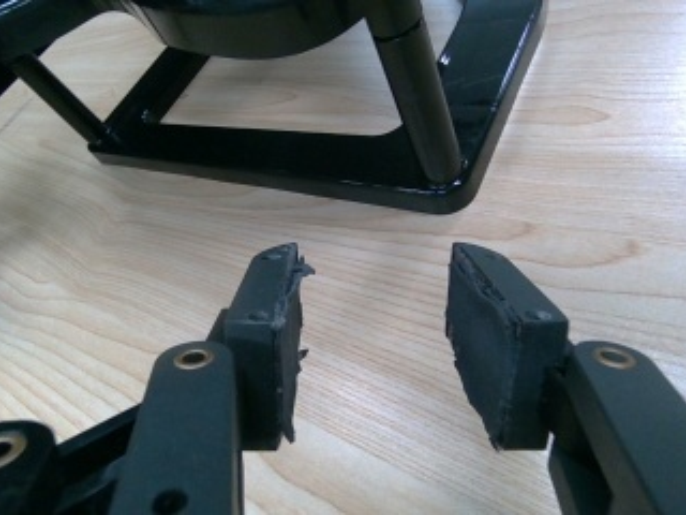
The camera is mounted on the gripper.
The camera sees point (x=389, y=445) at a depth of 15 cm.
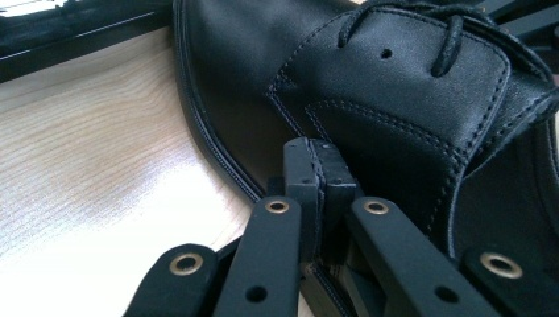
The camera sees point (x=509, y=42) at a depth of 8 cm.
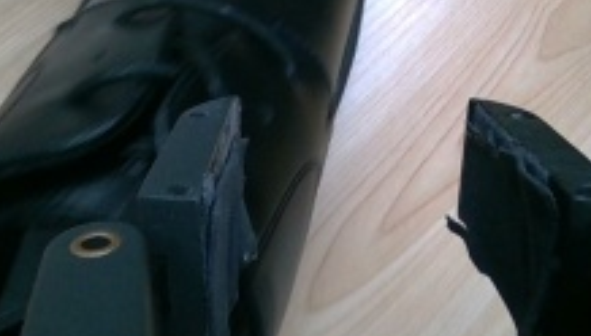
The camera sees point (x=424, y=180) at a depth of 23 cm.
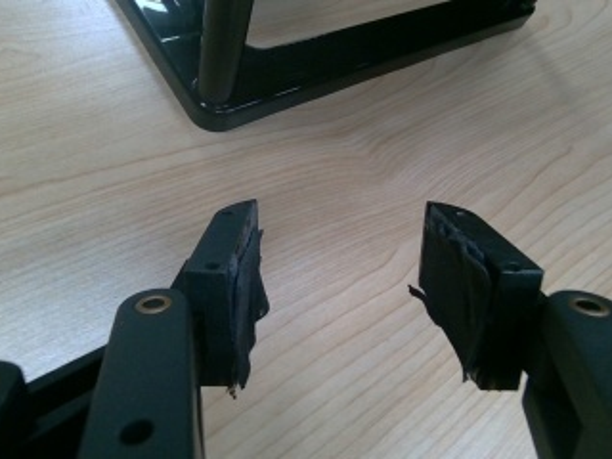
The camera sees point (x=400, y=314) at a depth of 18 cm.
